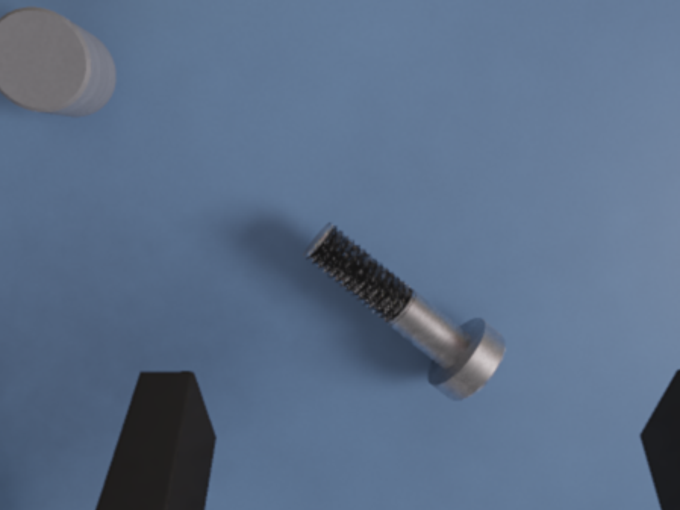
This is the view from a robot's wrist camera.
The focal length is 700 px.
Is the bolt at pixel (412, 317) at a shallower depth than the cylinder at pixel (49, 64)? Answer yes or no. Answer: no
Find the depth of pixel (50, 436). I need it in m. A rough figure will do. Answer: 0.16 m
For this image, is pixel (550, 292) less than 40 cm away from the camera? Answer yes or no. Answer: yes
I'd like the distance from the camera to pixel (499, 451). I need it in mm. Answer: 172 mm
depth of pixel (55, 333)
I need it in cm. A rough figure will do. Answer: 16 cm
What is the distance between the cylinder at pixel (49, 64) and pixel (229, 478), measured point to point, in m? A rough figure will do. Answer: 0.10 m
